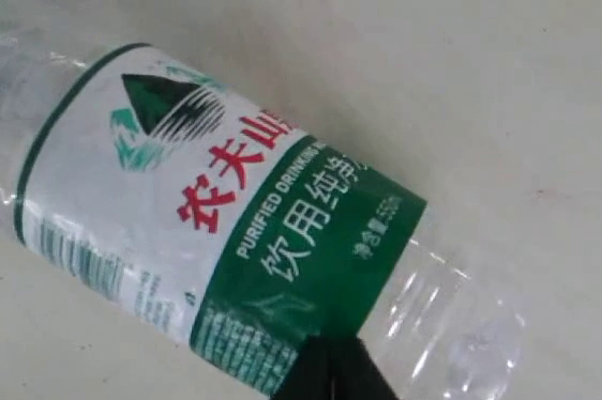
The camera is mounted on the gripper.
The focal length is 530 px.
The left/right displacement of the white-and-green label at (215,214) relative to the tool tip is 1.1 inches left.
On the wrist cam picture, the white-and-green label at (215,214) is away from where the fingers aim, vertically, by 1.3 inches up.
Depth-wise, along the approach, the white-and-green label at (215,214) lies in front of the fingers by 0.6 inches.
